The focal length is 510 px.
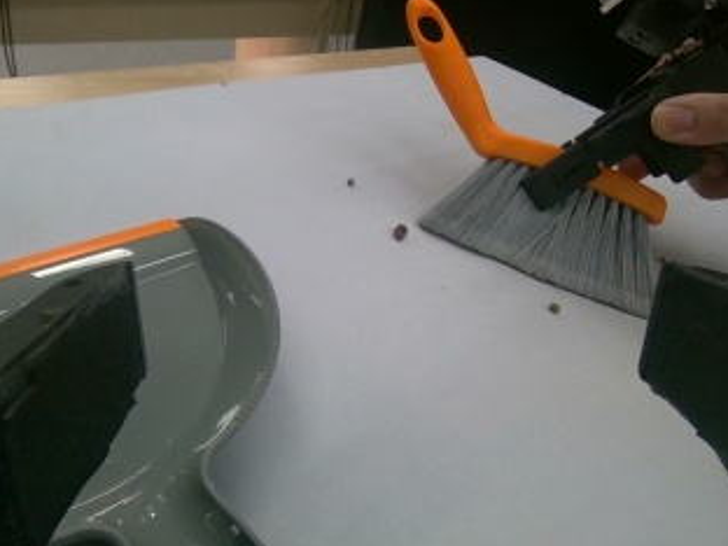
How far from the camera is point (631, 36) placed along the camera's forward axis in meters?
0.290

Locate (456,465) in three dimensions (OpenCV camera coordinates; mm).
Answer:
(35, 74, 196)

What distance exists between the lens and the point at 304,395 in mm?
205

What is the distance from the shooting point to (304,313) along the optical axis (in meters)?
0.242

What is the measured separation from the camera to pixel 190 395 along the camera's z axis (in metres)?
0.192

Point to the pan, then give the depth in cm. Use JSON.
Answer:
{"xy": [197, 341], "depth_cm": 21.3}

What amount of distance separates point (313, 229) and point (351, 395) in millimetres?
118

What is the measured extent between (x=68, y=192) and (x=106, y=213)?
0.097 feet

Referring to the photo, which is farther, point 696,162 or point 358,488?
point 696,162

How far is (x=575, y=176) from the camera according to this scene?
296mm

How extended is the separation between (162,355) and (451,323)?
0.138 metres

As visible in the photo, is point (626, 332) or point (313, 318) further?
point (626, 332)

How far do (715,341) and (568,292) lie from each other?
23.1 centimetres

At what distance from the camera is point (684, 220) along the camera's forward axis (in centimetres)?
41.2

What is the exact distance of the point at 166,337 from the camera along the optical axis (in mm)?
211

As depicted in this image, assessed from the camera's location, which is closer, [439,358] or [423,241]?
[439,358]

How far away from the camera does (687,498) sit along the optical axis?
0.681 feet

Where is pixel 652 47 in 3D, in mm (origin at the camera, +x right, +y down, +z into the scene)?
(159, -125, 287)
